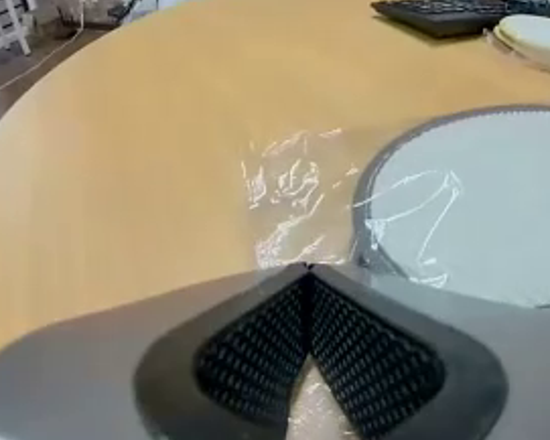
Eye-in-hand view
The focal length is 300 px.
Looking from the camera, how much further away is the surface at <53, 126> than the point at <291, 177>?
The distance from the camera to the surface at <53, 126> minus the distance to the point at <291, 177> comes out to 57 millimeters.
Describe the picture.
A gripper with two dark textured fingers is over a light wood-coloured table, where a crinkled piece of clear plastic lies beside a pale round item with a grey rim.
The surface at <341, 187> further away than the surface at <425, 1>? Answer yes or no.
No
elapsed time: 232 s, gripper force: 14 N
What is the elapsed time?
232 s
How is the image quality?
The image is bright but somewhat soft and low in detail.
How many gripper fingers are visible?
Two
